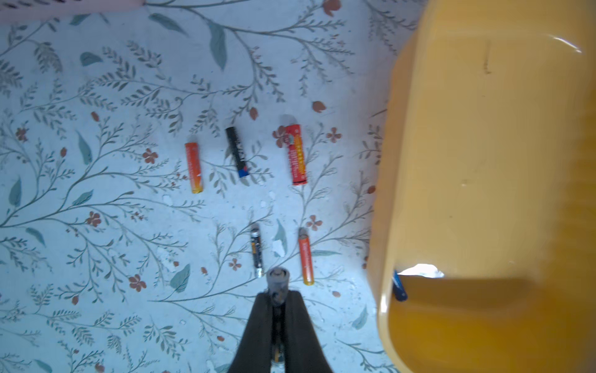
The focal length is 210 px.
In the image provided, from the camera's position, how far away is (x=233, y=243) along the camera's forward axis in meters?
0.203

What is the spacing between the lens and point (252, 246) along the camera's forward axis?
19.3 centimetres

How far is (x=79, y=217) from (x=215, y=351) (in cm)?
19.4

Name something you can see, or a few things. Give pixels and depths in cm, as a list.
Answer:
- black-and-silver battery [256,250]: 19.3 cm
- red-orange battery [296,154]: 17.5 cm
- short orange battery [193,167]: 18.9 cm
- black battery [237,151]: 18.3 cm
- slim orange battery [305,256]: 18.9 cm

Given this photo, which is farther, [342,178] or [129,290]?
[129,290]

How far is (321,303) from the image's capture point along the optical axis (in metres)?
0.203

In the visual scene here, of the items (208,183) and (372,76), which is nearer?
(372,76)

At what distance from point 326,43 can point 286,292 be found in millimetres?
176

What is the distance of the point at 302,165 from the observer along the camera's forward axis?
0.580 feet

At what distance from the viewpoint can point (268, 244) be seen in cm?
20.0

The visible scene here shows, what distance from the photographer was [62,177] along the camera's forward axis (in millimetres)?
212

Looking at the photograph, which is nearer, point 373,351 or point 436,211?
point 436,211

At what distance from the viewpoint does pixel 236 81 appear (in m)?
0.184

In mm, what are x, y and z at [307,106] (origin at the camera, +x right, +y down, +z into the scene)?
(20, -63, 181)

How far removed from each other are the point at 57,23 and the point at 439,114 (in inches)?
13.60

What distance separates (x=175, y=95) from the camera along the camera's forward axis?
19.0 centimetres

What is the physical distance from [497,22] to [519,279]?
192mm

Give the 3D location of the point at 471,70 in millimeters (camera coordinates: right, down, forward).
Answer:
(143, -81, 158)
